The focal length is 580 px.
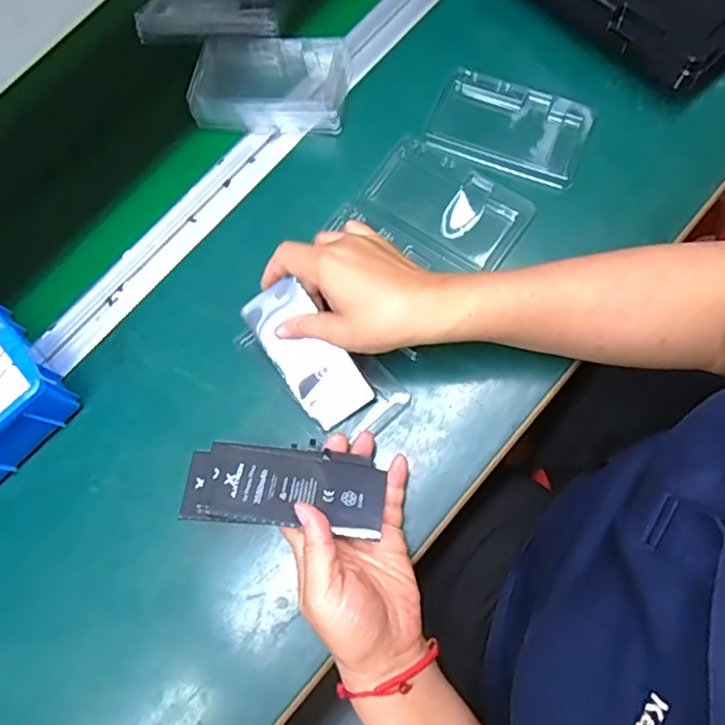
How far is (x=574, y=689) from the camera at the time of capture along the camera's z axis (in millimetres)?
249

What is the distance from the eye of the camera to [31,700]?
0.402 meters

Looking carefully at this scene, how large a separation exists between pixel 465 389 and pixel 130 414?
25.8 cm

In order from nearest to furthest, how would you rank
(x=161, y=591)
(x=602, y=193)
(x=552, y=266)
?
(x=552, y=266) → (x=161, y=591) → (x=602, y=193)

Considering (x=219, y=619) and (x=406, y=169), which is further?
(x=406, y=169)

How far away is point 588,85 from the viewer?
0.493 metres

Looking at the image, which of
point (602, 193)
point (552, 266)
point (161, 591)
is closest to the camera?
point (552, 266)

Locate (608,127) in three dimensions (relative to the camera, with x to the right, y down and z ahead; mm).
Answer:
(201, -192, 475)

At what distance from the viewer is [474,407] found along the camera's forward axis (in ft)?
1.415

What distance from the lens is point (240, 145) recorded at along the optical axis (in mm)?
514

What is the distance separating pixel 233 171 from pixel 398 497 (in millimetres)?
316

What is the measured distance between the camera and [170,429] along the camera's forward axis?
44.7 cm

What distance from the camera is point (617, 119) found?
1.575 feet

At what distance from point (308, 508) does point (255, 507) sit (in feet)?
0.125

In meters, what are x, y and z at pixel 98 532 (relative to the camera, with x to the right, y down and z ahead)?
(-0.195, 0.125, 0.428)

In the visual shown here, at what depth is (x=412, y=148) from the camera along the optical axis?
0.482m

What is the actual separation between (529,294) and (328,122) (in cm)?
23.7

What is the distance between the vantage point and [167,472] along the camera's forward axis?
1.444 ft

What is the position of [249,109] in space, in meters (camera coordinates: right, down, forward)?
(-0.099, -0.221, 0.507)

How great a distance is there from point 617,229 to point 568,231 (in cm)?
3.7

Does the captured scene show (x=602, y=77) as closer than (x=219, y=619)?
No

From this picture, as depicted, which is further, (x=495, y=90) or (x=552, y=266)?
(x=495, y=90)

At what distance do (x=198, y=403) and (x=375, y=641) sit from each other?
0.218m
